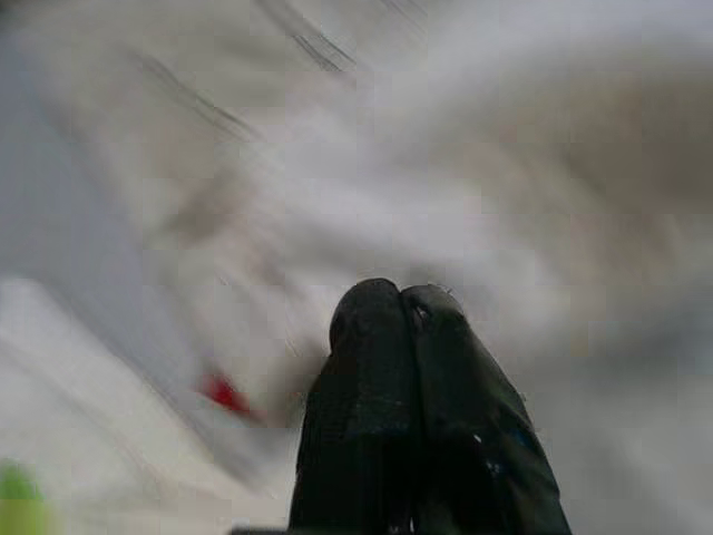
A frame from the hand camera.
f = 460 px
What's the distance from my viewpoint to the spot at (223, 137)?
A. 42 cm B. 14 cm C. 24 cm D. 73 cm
C
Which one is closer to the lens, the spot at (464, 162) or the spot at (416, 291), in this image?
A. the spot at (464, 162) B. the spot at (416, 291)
B
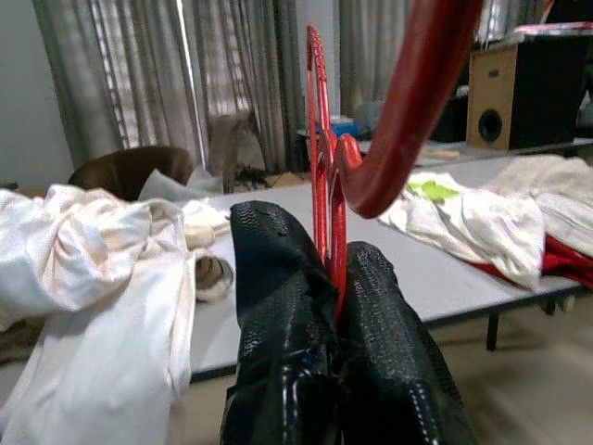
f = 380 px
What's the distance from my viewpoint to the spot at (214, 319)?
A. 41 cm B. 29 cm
A
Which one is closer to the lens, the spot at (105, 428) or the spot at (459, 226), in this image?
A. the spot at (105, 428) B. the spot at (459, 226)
A
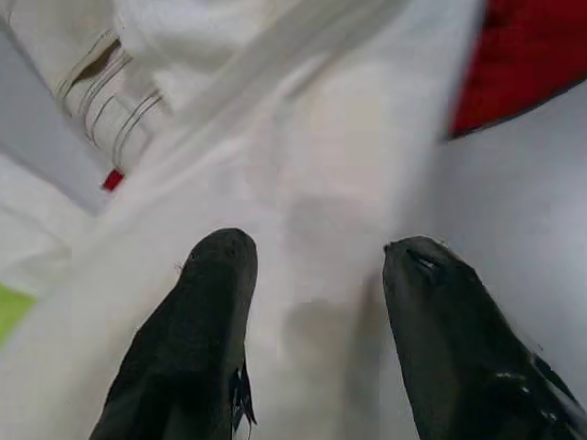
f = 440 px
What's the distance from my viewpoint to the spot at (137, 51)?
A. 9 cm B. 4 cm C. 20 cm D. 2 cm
C
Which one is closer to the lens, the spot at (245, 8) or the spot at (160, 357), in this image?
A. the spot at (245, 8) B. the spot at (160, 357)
B
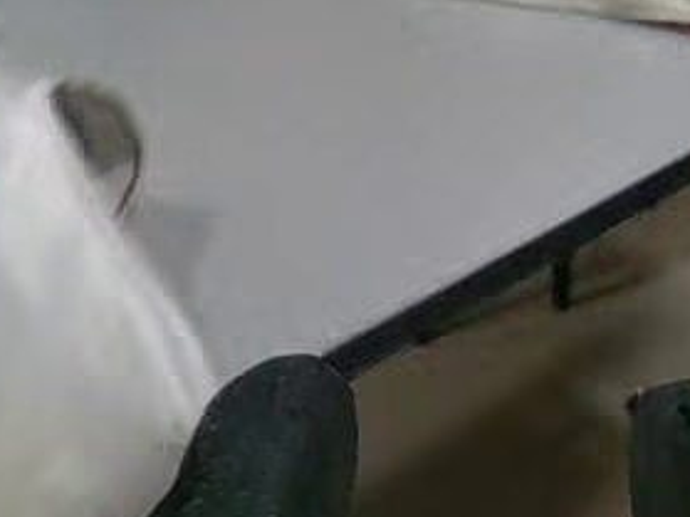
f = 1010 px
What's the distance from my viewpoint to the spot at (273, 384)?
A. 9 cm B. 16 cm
A
